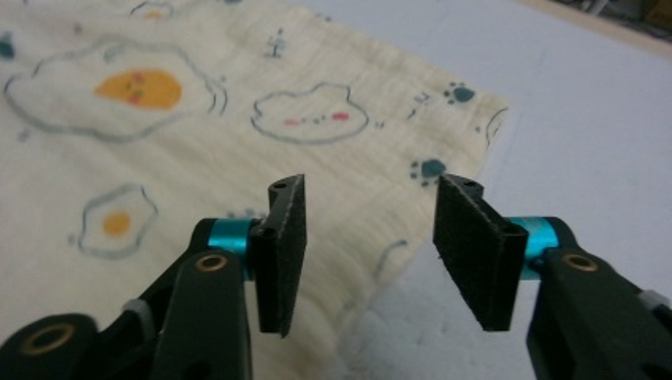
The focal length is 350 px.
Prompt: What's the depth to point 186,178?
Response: 145 millimeters

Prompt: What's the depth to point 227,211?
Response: 139 millimeters

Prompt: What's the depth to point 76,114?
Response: 157 millimeters

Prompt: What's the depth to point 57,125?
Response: 153 millimeters

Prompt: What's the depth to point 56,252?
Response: 122 millimeters

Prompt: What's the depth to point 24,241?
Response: 123 millimeters

